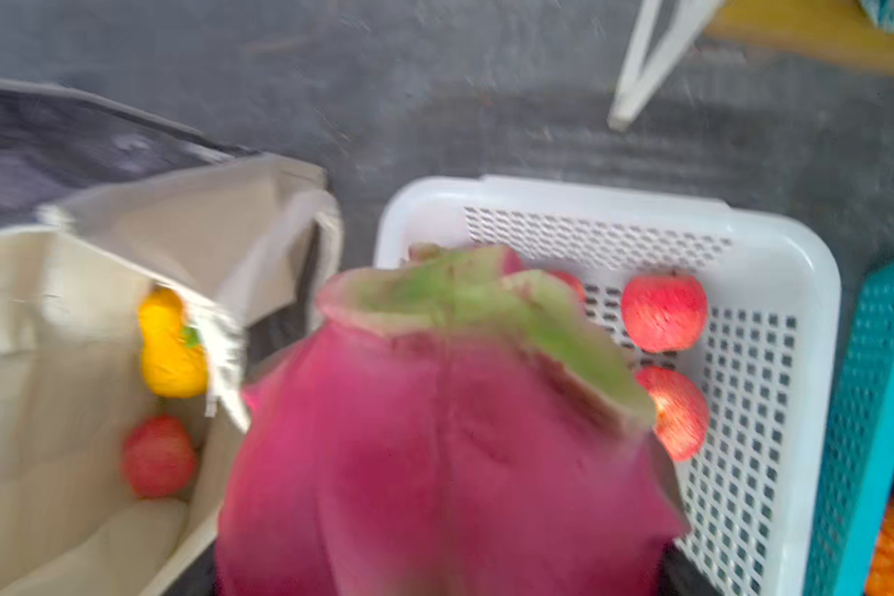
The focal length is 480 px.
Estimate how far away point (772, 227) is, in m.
0.267
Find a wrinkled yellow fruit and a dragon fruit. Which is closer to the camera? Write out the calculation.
Wrinkled yellow fruit: at (174, 370), depth ≈ 38.0 cm
Dragon fruit: at (450, 518), depth ≈ 6.4 cm
Compare the depths: 6.4 < 38.0
Closer: dragon fruit
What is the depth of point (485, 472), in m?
0.066
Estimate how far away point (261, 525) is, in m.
0.070
